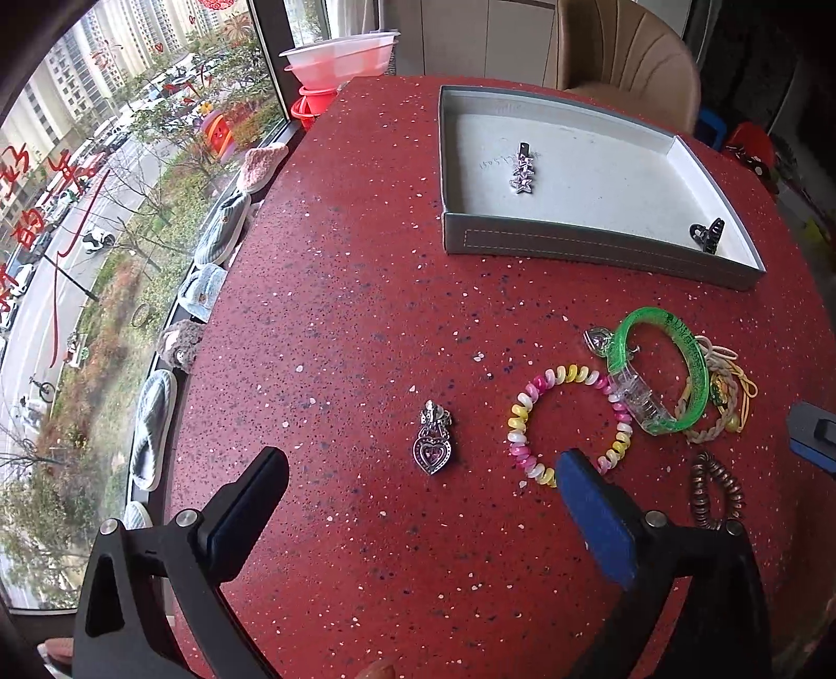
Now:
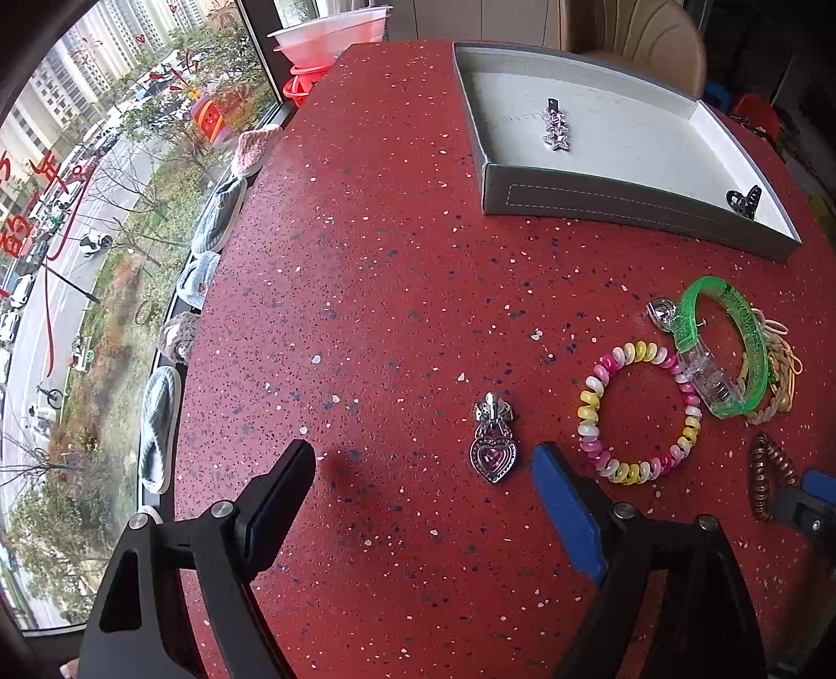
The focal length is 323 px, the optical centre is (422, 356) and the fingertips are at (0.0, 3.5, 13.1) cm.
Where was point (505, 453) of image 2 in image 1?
[442, 451]
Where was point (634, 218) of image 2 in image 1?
[584, 255]
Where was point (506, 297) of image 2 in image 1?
[455, 325]
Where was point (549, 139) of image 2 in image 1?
[514, 183]
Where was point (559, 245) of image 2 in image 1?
[508, 281]
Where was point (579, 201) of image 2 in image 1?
[530, 243]
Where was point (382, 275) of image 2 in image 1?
[356, 303]
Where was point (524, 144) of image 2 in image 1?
[490, 189]
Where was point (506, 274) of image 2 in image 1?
[457, 306]
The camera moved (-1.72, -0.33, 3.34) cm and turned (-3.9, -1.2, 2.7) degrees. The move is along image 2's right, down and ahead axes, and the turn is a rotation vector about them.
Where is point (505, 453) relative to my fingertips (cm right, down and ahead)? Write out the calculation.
In image 1: (442, 451)
Lens distortion: small
Without the rotation = (442, 451) rotated by (3.9, 1.2, -2.7) degrees = (452, 427)
Parallax in x = 452 - 505 = -53 px
Pixels from centre = 452 - 422 = 30 px
Depth = (focal length × move right - pixels from centre × move ahead) / parallax = (323 × (-1.72) - 30 × 3.34) / (-53) = (-555.56 - 100.2) / (-53) = -655.76 / (-53) = 12.4 cm
Right of the camera ≈ 3.4 cm
Down from the camera ≈ 3.9 cm
From the fingertips = (right, down, depth) - fingertips = (3.4, 3.9, 12.4) - (0.0, 3.5, 13.1) = (3.4, 0.4, -0.7) cm
Between the fingers? maybe
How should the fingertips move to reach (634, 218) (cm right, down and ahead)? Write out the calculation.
In image 1: (584, 255)
Lens distortion: too large to triangulate
Depth ≈ 14.3 cm
Right of the camera ≈ 12.1 cm
Down from the camera ≈ -8.0 cm
From the fingertips = (right, down, depth) - fingertips = (12.1, -8.0, 14.3) - (0.0, 3.5, 13.1) = (12.1, -11.5, 1.2) cm
Between the fingers? no
